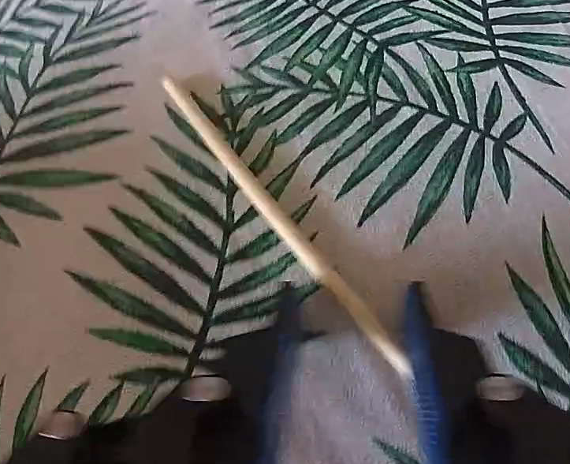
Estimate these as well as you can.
Measure the spot at pixel (462, 265) to the spot at pixel (533, 422), straight line. Give it in centimeters.
=> Approx. 7.0 centimeters
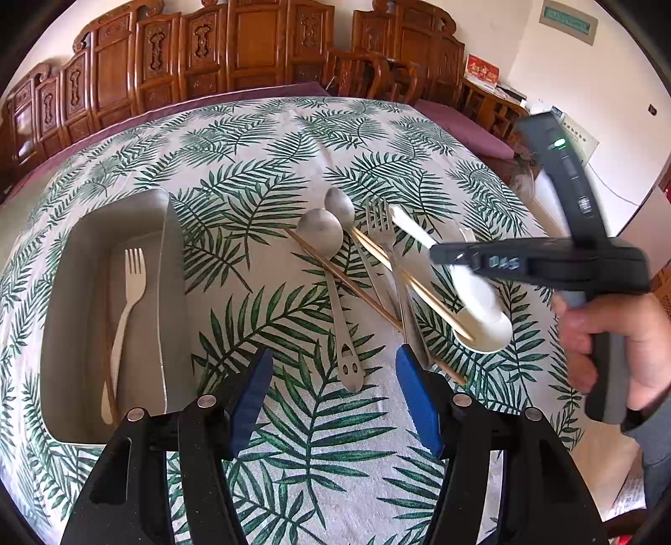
Measure the spot at pixel (366, 335) to the spot at pixel (322, 336), straight line. Give it in centimeters.
=> Approx. 3.4 centimeters
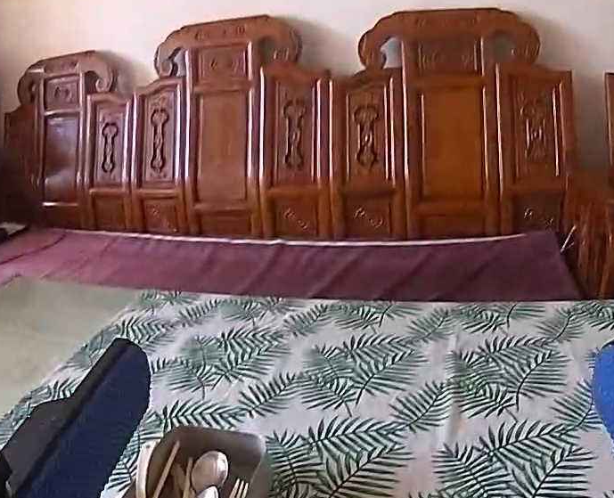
Measure the spot at pixel (583, 189) to the spot at pixel (462, 316), straight line. Give it in centimeters.
=> Approx. 53.7 centimeters
